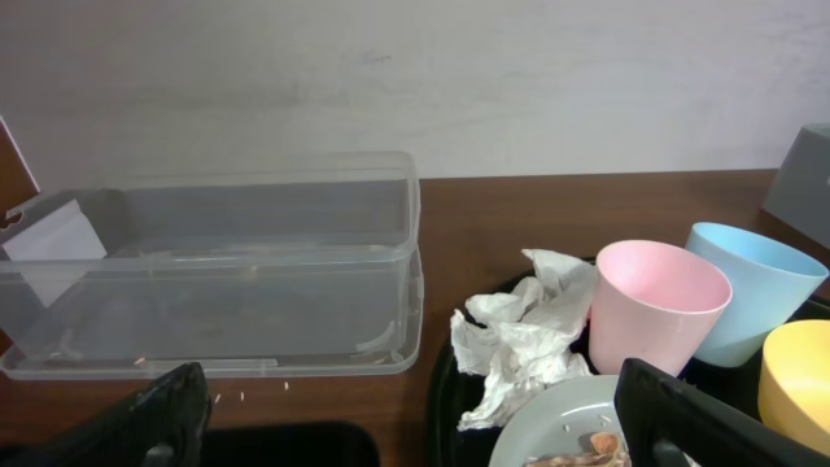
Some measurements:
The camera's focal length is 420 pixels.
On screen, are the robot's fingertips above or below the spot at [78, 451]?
Above.
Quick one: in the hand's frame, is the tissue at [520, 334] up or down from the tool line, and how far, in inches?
Down: 4.6 in.
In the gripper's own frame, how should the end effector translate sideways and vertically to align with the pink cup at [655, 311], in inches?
Right: 5.4 in and down: 2.9 in.
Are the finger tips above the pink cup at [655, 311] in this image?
No.
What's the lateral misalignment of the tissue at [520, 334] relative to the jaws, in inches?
Right: 2.8 in.
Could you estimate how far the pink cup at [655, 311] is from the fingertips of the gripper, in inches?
~7.9 in.
